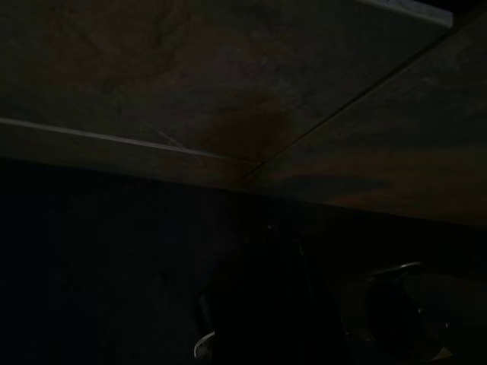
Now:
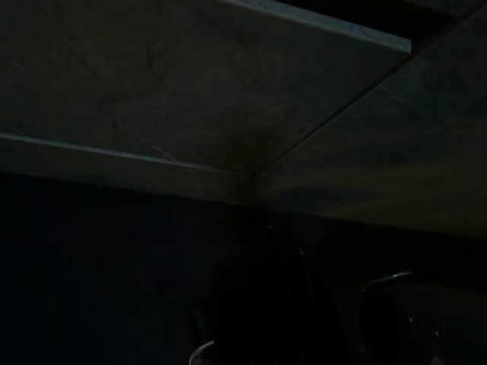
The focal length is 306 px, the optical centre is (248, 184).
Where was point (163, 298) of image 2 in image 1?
[168, 285]
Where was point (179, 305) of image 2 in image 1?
[183, 292]
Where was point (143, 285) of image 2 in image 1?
[147, 272]
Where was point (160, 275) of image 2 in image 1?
[164, 263]
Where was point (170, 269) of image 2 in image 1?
[174, 257]
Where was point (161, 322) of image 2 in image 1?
[165, 309]
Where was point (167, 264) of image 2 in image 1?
[170, 251]
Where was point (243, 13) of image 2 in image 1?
out of view
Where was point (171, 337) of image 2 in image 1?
[175, 324]
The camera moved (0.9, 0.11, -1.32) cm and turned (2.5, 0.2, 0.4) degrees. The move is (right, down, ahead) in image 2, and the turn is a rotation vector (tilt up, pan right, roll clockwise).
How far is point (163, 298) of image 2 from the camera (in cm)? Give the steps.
Same point in image 1: (168, 285)
Lens distortion: small
Corrected for the turn = (168, 285) rotated by (-2.5, -0.2, -0.4) degrees = (166, 301)
Shift in x = 166 - 163 = 3 px, too small to triangulate
Depth by eye ≈ 61.9 cm
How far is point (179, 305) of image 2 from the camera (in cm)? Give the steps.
Same point in image 1: (183, 292)
Lens distortion: small
Corrected for the turn = (183, 292) rotated by (-2.5, -0.2, -0.4) degrees = (182, 308)
Shift in x = 182 - 179 = 3 px, too small to triangulate
Depth by eye ≈ 62.5 cm
